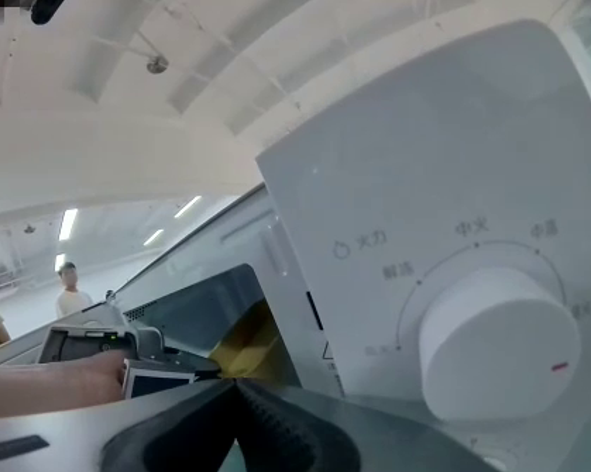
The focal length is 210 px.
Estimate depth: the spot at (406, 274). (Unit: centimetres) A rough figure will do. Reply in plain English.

In camera coordinates, the spot at (406, 274) has a depth of 5 cm.

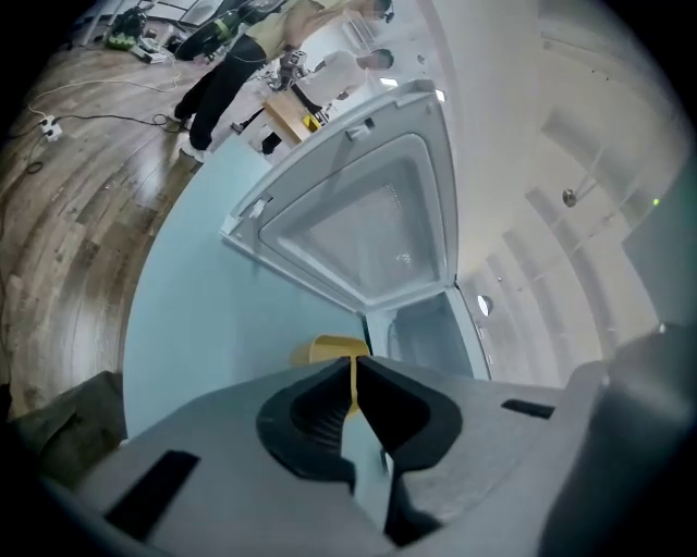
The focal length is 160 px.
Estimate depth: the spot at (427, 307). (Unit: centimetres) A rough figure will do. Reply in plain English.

In camera coordinates, the spot at (427, 307) has a depth of 53 cm.

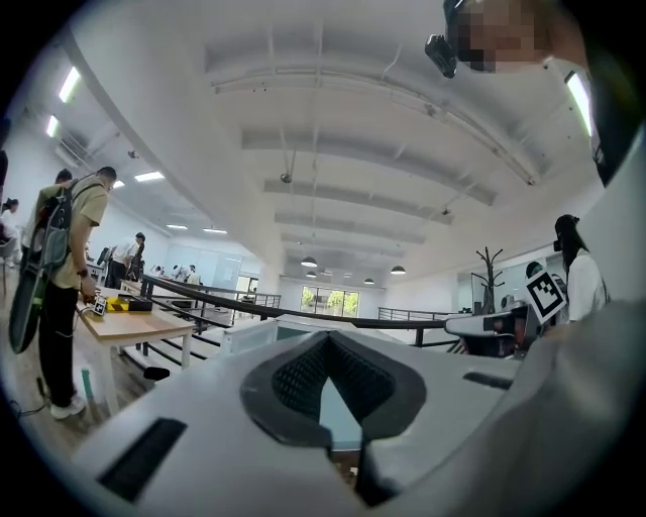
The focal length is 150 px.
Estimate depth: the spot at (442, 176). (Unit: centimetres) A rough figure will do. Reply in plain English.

In camera coordinates, the spot at (442, 176) has a depth of 253 cm.

